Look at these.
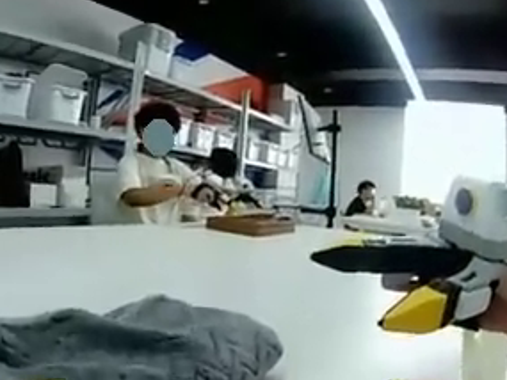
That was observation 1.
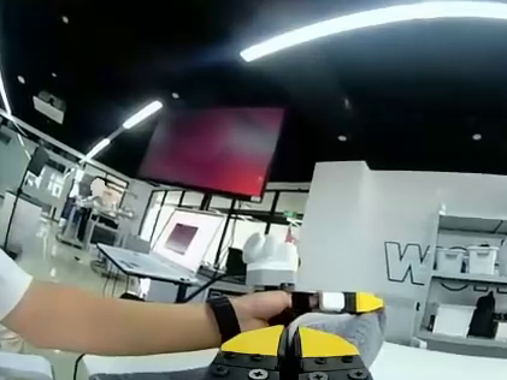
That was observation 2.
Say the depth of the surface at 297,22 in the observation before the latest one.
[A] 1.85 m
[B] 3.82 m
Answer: B
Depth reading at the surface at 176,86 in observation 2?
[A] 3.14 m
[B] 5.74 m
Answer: A
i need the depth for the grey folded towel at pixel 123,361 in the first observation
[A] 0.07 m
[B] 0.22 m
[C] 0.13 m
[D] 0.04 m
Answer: B
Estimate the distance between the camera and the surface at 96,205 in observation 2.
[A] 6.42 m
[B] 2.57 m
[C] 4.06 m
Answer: C
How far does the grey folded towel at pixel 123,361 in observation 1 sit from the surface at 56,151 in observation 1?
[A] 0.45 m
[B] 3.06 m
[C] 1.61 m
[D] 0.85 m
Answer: B
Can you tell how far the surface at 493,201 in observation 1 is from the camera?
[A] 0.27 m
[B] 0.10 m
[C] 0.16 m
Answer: A
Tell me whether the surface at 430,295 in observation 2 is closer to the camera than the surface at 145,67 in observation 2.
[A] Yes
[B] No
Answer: A
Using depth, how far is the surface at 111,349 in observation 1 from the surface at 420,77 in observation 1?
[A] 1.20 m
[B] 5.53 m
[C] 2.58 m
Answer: B
